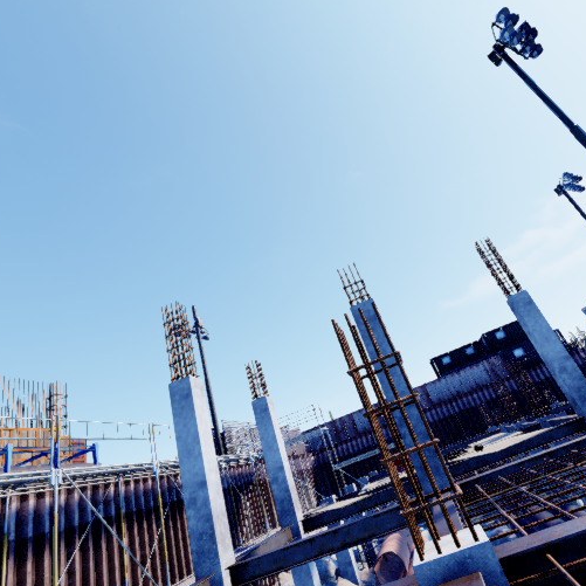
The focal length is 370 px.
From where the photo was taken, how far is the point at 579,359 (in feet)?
104

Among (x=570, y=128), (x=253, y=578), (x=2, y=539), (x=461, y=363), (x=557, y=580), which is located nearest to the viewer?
(x=557, y=580)

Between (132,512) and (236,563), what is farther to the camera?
(132,512)

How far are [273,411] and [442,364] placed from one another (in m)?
33.4

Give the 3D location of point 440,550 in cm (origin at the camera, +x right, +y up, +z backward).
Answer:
(114, -196, -287)

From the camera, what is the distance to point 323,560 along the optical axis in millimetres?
17862

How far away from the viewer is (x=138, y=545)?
558 inches

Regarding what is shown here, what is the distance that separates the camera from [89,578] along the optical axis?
1194 cm

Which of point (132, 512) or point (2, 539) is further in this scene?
point (132, 512)

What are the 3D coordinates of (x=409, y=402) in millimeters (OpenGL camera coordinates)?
(1185, -1098, -3714)

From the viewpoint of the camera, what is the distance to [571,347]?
37.0m

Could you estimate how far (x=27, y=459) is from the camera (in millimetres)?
16977

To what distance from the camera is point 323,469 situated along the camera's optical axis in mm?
35723

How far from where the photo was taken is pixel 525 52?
15088 millimetres

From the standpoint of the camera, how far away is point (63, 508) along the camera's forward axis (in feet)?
39.5

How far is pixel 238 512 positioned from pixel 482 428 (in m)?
22.9

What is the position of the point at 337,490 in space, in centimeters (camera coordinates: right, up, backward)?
(425, -1803, -3482)

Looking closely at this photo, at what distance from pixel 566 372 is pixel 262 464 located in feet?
65.8

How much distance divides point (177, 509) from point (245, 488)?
680 cm

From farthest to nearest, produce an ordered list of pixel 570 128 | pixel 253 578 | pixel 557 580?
pixel 570 128 > pixel 253 578 > pixel 557 580

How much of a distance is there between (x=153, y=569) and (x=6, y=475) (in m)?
7.79

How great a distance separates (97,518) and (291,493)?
6.32 meters

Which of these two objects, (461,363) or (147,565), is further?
(461,363)
